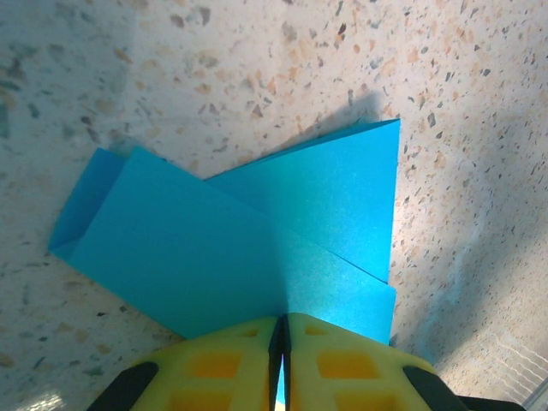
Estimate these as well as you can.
Question: Can you tell how far the plane @ (257,231) is from the camera, in m? Roughly is fine.
Answer: 0.07 m

Question: Can you tell how far the spot at pixel (472,137) is from the camera, in m? Roughly is fine.
Answer: 0.12 m

Question: Can you tell how far the spot at pixel (306,213) is from the camera, in m? Roughly is fine.
Answer: 0.08 m

